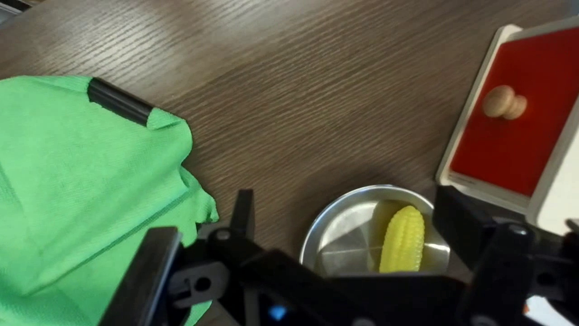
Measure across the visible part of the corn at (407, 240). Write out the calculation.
Actual span: about 3.6 cm
Edges: (383, 237), (424, 242)
Apparent span = sqrt((424 - 383)^2 + (242 - 237)^2) = 41 px
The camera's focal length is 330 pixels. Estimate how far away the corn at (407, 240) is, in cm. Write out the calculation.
Depth = focal length * actual span / apparent span = 330 * 3.6 / 41 = 29.0 cm
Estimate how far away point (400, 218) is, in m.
0.304
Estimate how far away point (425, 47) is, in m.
0.297
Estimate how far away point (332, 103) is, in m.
0.298
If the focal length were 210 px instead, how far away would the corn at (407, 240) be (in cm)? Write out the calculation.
Depth = focal length * actual span / apparent span = 210 * 3.6 / 41 = 18.4 cm
